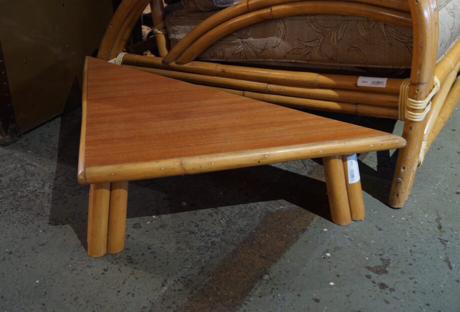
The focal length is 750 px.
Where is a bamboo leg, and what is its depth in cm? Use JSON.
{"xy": [406, 163], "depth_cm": 182.0}
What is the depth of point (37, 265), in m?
1.724
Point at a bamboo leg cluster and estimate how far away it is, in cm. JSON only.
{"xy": [106, 218], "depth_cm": 171.1}
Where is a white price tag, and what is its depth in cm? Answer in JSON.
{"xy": [353, 169], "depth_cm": 179.6}
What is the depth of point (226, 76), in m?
2.098
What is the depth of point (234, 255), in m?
1.750
